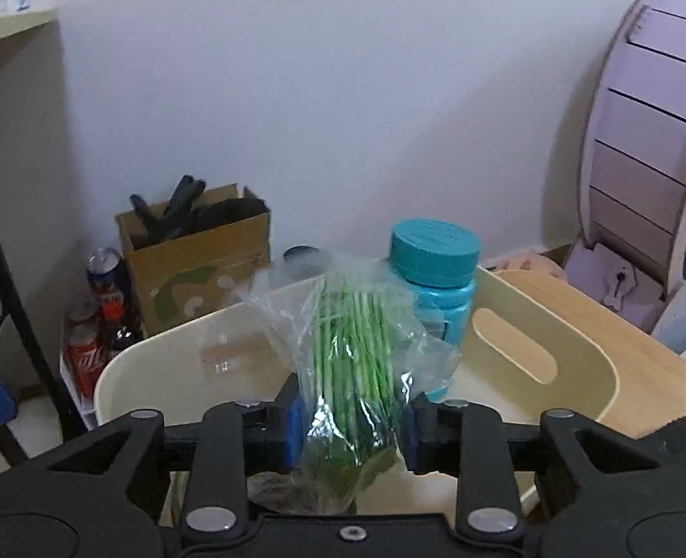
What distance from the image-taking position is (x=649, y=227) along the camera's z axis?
80.6cm

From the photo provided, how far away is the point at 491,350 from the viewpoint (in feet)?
0.812

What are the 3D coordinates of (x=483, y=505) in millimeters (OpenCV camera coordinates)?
(20, 32, 60)

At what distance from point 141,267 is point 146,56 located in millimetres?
290

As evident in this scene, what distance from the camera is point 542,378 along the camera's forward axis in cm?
24.2

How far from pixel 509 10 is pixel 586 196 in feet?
1.422

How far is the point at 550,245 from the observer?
120.4 centimetres

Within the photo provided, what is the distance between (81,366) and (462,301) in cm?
59.8

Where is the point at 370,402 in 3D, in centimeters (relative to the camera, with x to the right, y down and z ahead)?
(0.7, 3.3, 12.7)

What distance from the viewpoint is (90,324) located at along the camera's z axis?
0.656m

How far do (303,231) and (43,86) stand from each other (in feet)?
1.644

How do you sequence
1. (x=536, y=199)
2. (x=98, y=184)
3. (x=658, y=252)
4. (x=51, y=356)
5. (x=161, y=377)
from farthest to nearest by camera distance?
(x=536, y=199) → (x=658, y=252) → (x=51, y=356) → (x=98, y=184) → (x=161, y=377)

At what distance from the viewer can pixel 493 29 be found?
0.772 metres

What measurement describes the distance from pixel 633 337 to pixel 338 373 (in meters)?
0.267

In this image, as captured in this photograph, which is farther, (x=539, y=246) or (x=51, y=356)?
(x=539, y=246)

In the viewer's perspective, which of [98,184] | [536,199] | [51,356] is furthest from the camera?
[536,199]

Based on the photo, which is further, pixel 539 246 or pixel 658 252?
pixel 539 246

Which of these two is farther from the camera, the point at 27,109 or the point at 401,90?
the point at 401,90

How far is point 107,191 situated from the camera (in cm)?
65.0

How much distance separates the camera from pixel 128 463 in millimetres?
73

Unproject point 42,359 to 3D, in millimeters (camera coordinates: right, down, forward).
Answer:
(-445, 120, 602)

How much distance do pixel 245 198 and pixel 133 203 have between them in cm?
16.6

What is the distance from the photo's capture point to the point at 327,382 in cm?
13.2
